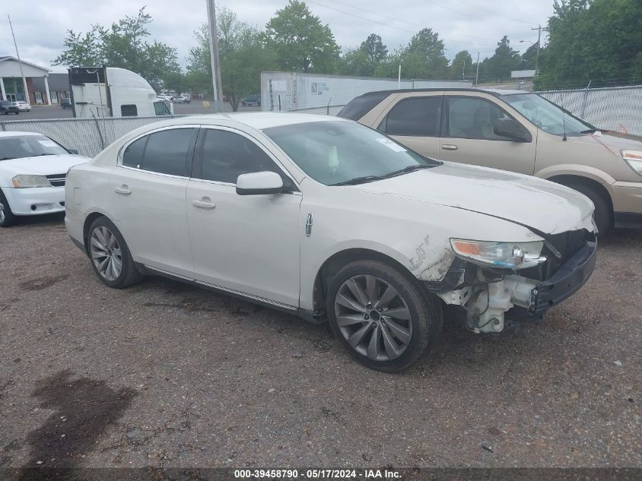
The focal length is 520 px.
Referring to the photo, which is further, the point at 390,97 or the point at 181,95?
the point at 181,95

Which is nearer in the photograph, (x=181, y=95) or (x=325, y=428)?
(x=325, y=428)

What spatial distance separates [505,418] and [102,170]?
418 cm

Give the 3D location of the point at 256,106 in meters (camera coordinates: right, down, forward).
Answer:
(-7.71, -16.16, 62.35)

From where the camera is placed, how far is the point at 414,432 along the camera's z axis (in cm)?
287

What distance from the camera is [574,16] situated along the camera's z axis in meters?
37.1

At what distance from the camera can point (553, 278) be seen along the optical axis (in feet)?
10.5

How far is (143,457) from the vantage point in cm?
275

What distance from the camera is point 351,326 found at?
355 centimetres

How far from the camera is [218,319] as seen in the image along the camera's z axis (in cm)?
442

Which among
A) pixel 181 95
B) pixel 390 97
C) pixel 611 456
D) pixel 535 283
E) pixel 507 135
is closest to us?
pixel 611 456

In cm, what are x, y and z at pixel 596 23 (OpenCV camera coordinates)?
(1815, -1432, 3417)

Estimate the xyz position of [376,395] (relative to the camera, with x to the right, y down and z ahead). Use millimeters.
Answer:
(342, 961, 3218)

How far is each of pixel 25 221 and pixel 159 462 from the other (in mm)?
7568

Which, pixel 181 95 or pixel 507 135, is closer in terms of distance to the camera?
pixel 507 135

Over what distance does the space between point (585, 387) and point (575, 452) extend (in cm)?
68

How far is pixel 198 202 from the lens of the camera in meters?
4.15

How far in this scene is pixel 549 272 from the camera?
323 cm

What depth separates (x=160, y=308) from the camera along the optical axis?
186 inches

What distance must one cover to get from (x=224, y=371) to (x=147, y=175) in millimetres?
2013

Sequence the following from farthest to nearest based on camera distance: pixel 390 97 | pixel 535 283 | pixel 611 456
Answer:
1. pixel 390 97
2. pixel 535 283
3. pixel 611 456

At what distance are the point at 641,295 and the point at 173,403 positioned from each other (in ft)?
13.2

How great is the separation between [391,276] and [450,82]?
42.7 metres
